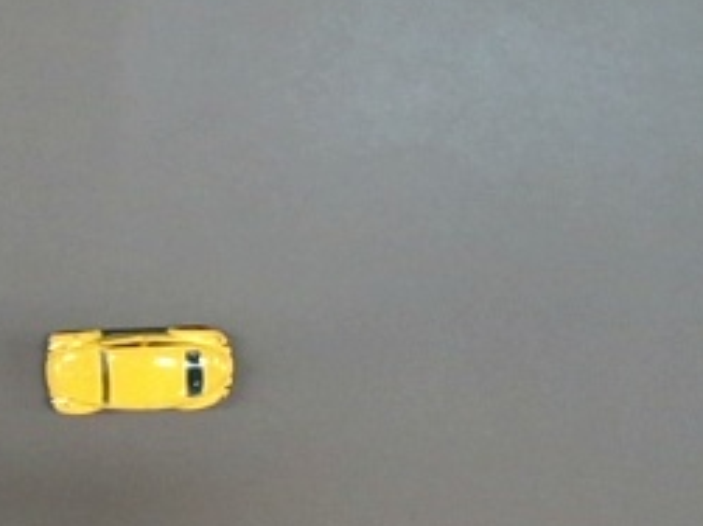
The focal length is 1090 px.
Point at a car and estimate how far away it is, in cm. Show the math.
Pixel: (96, 367)
Opposite edges: (45, 372), (230, 367)
Span in the image = sqrt((230 - 45)^2 + (372 - 367)^2) = 185 px
Physical span ≈ 10.3 cm
Distance from the camera = focal length * physical span / span in the image = 1090 * 10.3 / 185 = 60.7 cm
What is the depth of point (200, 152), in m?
0.617
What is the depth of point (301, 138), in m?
0.611
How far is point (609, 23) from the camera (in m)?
0.590
